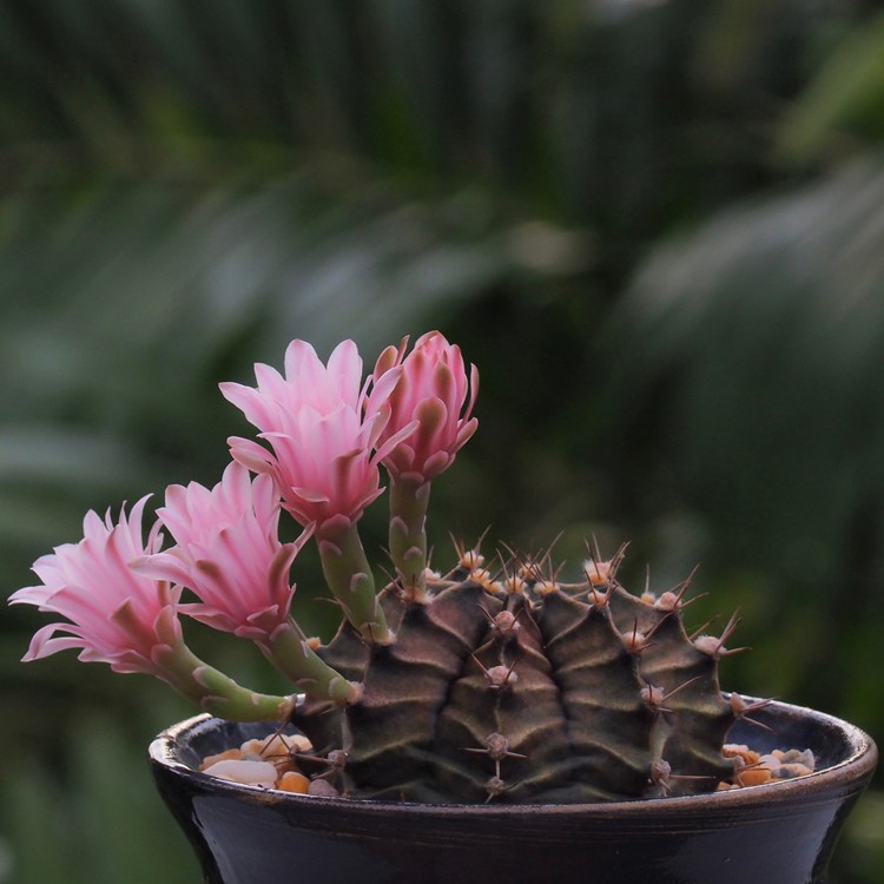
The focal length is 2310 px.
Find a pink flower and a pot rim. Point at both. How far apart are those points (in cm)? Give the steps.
Pink flower: pixel (315, 435), depth ~ 30.7 cm
Pot rim: pixel (685, 804), depth ~ 28.6 cm
Offset in the image plane ~ 6.6 cm
Depth offset = 30.7 - 28.6 = 2.1 cm
Total distance = sqrt(offset in the image plane**2 + depth offset**2) = sqrt(6.6**2 + 2.1**2) = 6.9 cm
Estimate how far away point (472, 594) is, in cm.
32.7
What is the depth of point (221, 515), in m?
0.314
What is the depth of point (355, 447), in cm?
30.8
